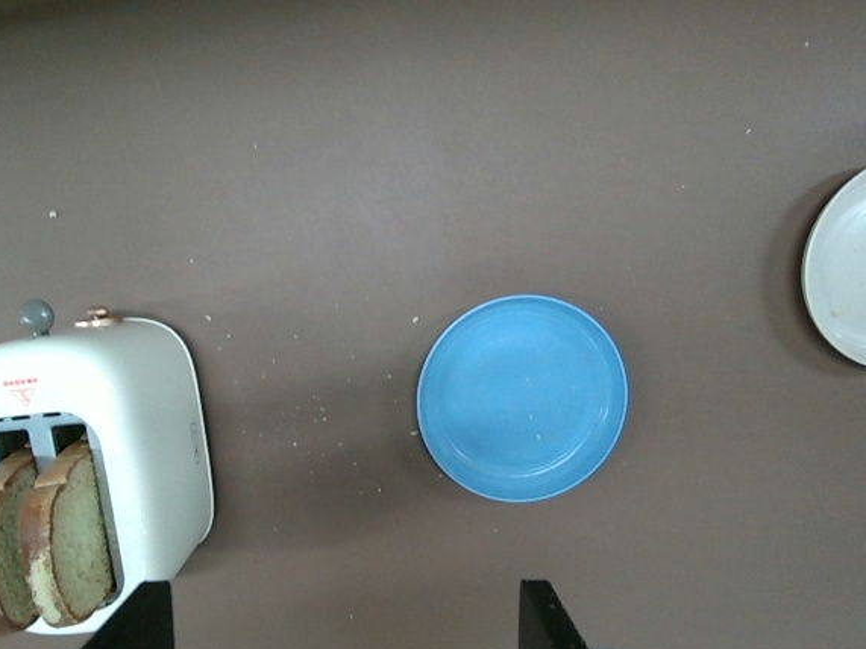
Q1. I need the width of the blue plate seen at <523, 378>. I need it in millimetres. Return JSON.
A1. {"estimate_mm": 198}

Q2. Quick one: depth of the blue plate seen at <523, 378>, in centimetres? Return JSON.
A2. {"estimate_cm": 56.4}

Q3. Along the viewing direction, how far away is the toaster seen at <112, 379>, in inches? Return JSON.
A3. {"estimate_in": 16.1}

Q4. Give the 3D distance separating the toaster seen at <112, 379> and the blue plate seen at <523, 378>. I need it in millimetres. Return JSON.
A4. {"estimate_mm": 359}

